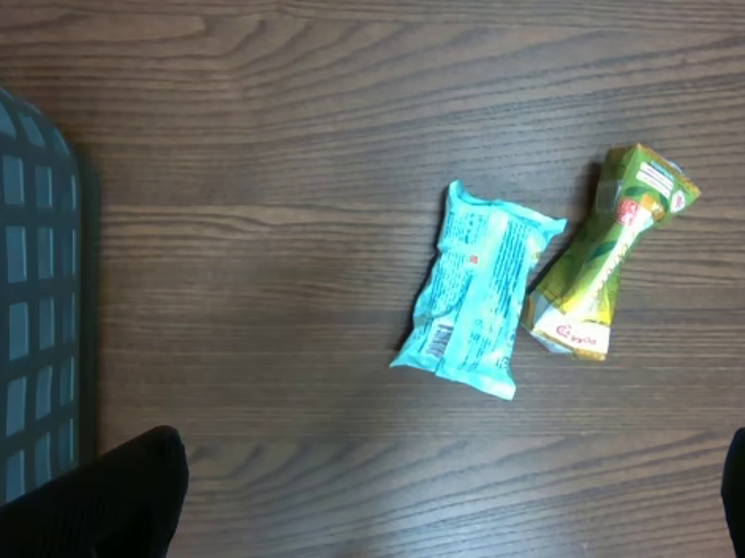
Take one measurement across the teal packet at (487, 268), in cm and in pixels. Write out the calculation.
Physical span ≈ 12.1 cm
Edge pixels: (452, 380), (509, 203)
Span in the image = √((509 - 452)² + (380 - 203)²) = 186 px
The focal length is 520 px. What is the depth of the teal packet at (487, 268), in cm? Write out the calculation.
Depth = focal length · physical span / span in the image = 520 · 12.1 / 186 = 33.8 cm
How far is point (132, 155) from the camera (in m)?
0.34
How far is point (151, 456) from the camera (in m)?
0.09
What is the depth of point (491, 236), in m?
0.33
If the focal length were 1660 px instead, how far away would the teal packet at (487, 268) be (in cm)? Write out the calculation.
Depth = focal length · physical span / span in the image = 1660 · 12.1 / 186 = 108.0 cm
